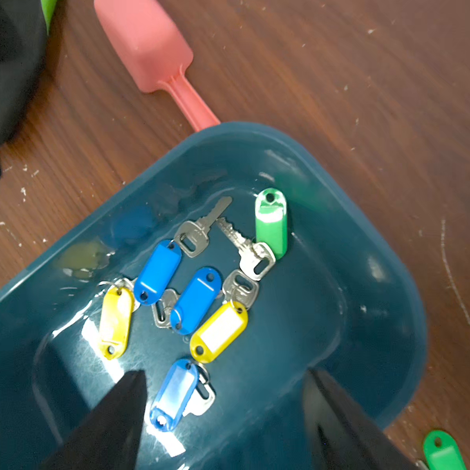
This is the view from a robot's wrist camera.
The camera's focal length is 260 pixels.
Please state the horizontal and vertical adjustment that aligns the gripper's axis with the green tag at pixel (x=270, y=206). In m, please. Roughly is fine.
0.04 metres to the right, then 0.02 metres up.

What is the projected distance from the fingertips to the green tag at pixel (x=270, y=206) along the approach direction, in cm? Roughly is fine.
Approx. 12 centimetres.

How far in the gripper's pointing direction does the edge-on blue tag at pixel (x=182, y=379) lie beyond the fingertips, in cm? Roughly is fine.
Approx. 6 centimetres.

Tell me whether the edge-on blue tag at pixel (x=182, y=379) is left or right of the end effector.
Left.

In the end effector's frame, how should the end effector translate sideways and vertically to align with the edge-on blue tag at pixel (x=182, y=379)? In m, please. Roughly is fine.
0.02 metres to the left, then 0.08 metres down.

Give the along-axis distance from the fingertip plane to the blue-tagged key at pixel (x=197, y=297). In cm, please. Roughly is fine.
Approx. 10 centimetres.

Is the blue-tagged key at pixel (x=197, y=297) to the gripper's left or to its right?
Left.

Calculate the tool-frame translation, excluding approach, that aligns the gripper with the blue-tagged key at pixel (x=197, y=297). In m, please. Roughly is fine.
0.01 metres to the left, then 0.04 metres down.

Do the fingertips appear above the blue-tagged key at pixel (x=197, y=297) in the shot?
No.

